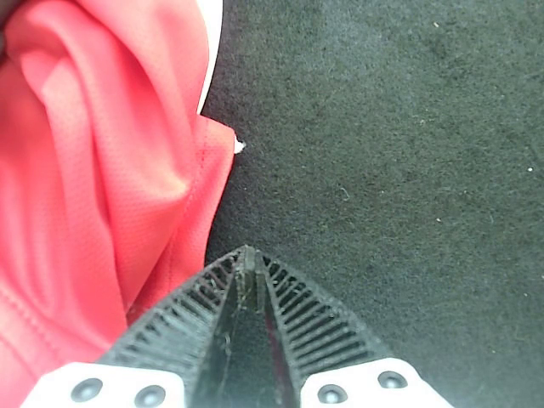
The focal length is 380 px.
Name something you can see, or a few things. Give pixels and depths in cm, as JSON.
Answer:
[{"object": "red shirt", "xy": [94, 161], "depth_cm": 12.9}]

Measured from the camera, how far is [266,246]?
15.4 centimetres

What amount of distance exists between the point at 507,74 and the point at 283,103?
86 mm

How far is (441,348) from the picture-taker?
14.0cm

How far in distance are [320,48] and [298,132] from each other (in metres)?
0.036

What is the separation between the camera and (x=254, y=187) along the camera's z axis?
0.158 m

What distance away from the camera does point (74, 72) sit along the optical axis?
0.435 feet

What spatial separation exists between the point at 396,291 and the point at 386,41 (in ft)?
0.324

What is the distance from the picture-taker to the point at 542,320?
0.445ft

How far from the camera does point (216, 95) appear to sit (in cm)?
16.5

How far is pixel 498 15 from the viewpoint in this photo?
0.495 feet

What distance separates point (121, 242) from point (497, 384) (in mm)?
139

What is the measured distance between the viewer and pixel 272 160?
158 mm

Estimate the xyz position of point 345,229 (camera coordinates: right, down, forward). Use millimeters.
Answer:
(30, 12, 150)

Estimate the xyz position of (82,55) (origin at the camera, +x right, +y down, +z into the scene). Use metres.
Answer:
(-0.061, -0.047, 0.127)
